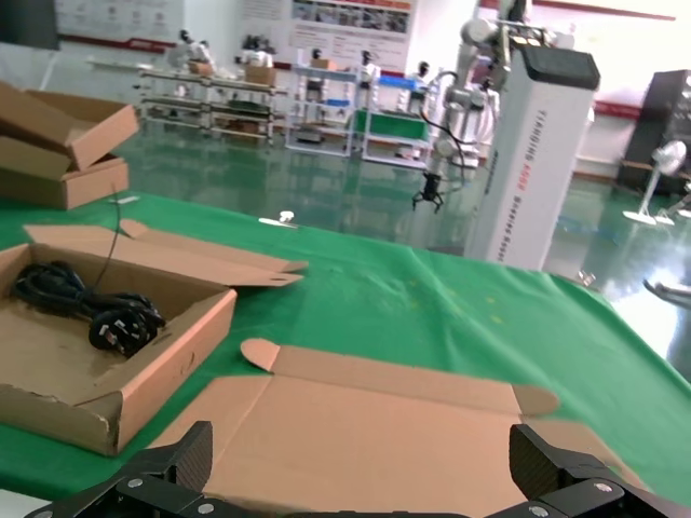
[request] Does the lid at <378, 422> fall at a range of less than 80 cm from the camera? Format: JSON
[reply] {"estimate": true}
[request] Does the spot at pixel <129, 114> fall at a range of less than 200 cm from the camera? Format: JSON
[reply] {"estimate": true}
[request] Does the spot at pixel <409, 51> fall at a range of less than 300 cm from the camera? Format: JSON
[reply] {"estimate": false}
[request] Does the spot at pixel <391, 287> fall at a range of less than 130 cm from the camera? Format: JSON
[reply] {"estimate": true}
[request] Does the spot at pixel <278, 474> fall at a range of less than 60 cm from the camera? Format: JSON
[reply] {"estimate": true}
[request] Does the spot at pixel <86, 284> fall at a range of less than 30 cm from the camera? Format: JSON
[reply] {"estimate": false}
